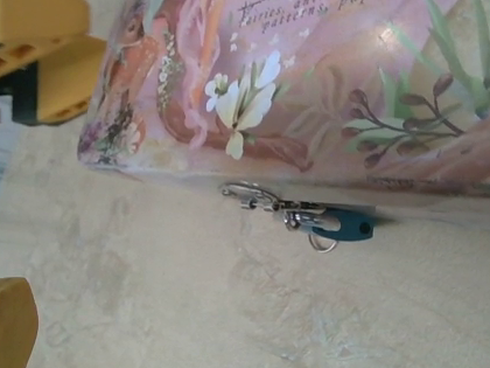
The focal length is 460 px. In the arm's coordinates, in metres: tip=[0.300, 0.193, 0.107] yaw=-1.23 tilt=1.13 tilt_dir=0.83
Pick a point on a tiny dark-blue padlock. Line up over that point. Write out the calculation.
Tiny dark-blue padlock: at (355, 229)
Where the gripper would land: (466, 325)
Offset right in the picture: about -0.028 m
Offset up in the picture: about 0.033 m
Picture right, in the arm's axes = (cos(yaw), sin(yaw)) = (cos(-1.23), sin(-1.23)) = (0.334, -0.942)
Picture up, in the arm's axes = (-sin(yaw), cos(yaw)) = (0.942, 0.334)
Move = offset right * picture right + offset up * picture up = -0.028 * (0.334, -0.942) + 0.033 * (0.942, 0.334) = (0.022, 0.037) m
Target = tip + move = (0.300, 0.193) + (0.022, 0.037) = (0.322, 0.230) m
Distance to move = sqrt(0.022^2 + 0.037^2) = 0.043 m
Lined up already (within 0.02 m)? 0.043 >= 0.02, so no
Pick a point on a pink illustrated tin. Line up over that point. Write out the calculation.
Pink illustrated tin: at (358, 9)
Where the gripper would land: (466, 325)
Offset right in the picture: about 0.026 m (measured parallel to the ground, though from here the point appears left of the landing spot)
Offset up in the picture: about 0.064 m
Picture right, in the arm's axes = (cos(yaw), sin(yaw)) = (cos(-1.23), sin(-1.23)) = (0.334, -0.942)
Picture up, in the arm's axes = (-sin(yaw), cos(yaw)) = (0.942, 0.334)
Move = offset right * picture right + offset up * picture up = 0.026 * (0.334, -0.942) + 0.064 * (0.942, 0.334) = (0.069, -0.003) m
Target = tip + move = (0.300, 0.193) + (0.069, -0.003) = (0.369, 0.190) m
Distance to move = sqrt(0.069^2 + (-0.003)^2) = 0.069 m
Lined up already (within 0.02 m)? 0.069 >= 0.02, so no
